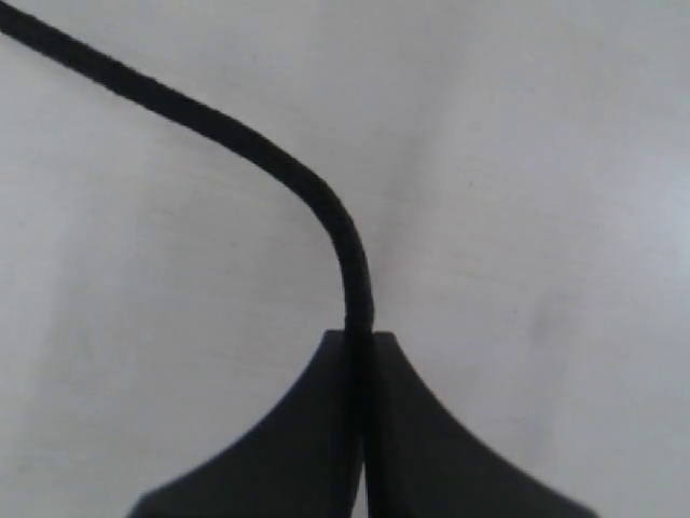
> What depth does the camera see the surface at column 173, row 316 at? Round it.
17 cm
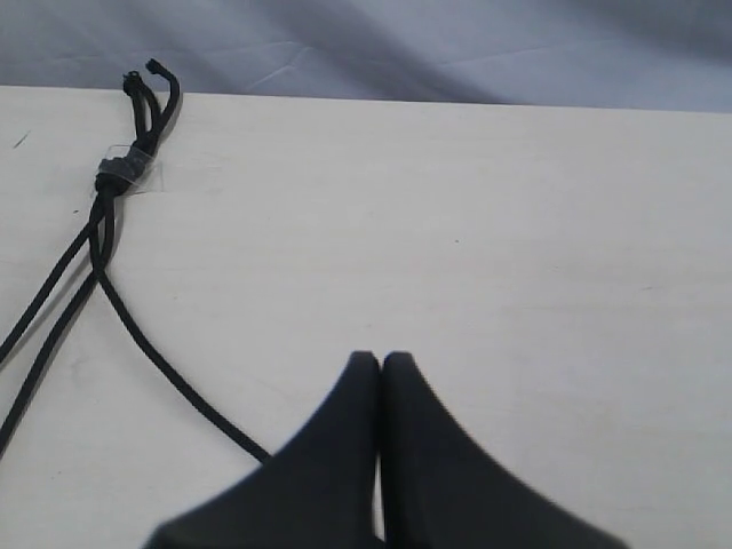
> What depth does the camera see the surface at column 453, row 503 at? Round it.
7 cm
